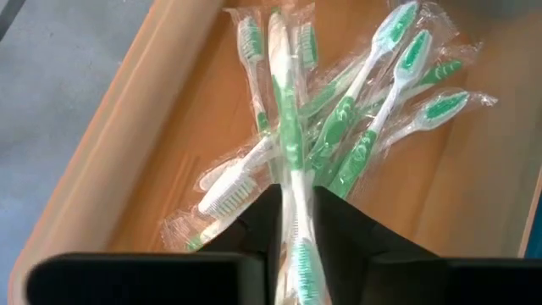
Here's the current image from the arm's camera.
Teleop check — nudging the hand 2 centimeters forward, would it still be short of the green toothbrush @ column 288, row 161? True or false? True
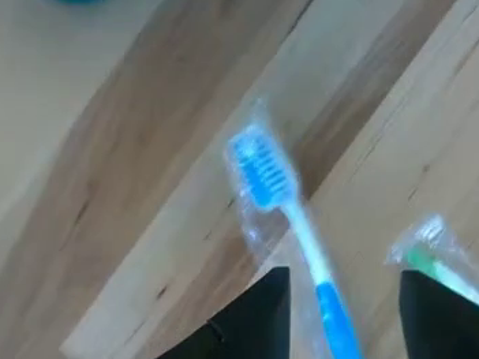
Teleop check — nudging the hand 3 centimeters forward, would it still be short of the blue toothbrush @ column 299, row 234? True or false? True
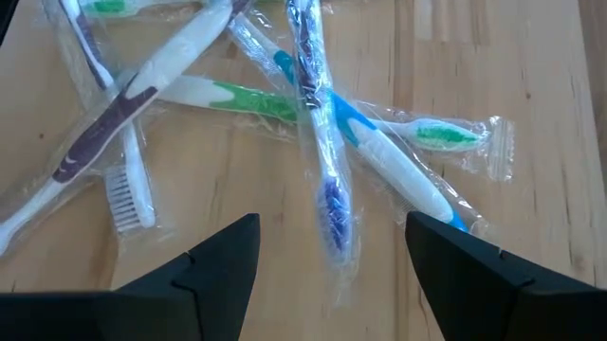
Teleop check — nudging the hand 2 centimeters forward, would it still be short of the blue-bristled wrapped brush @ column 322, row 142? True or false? True
